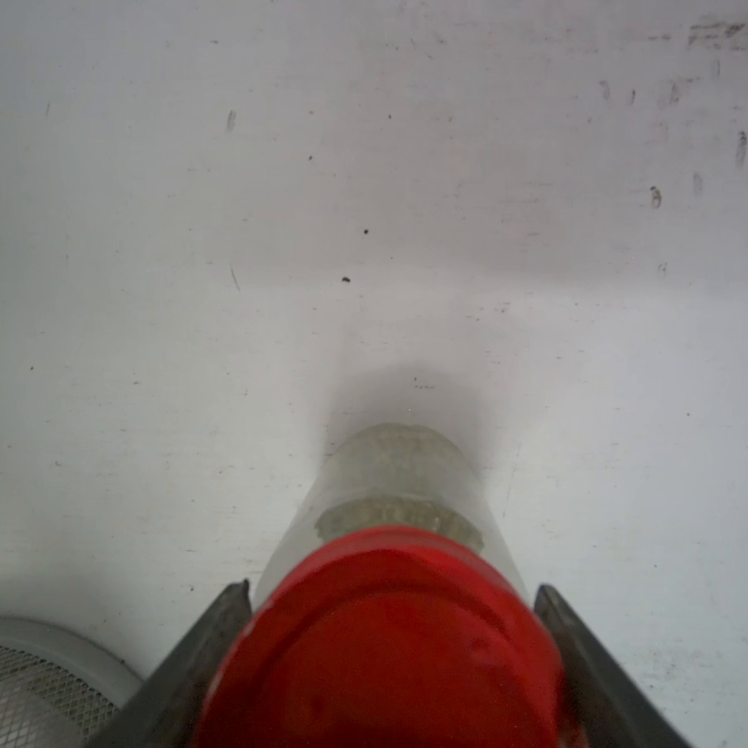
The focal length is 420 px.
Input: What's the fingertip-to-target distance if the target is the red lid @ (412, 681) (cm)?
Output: Roughly 2.9 centimeters
